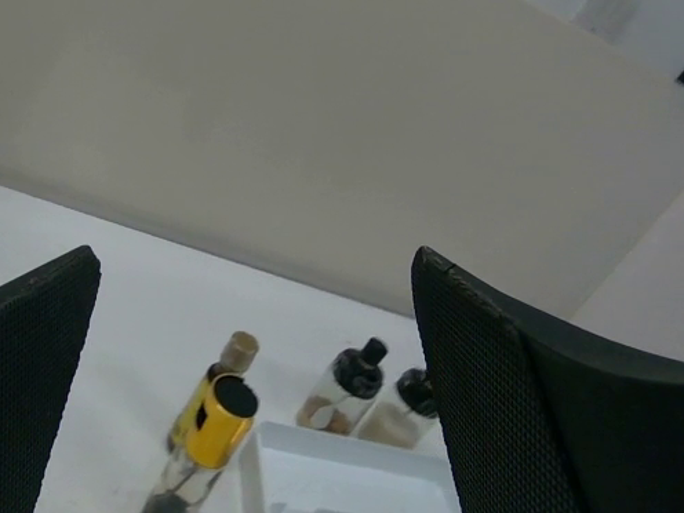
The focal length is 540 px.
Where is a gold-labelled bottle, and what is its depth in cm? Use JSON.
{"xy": [228, 407], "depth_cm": 38.7}
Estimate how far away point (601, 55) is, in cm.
79.8
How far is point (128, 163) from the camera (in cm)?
79.9
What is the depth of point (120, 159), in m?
0.794
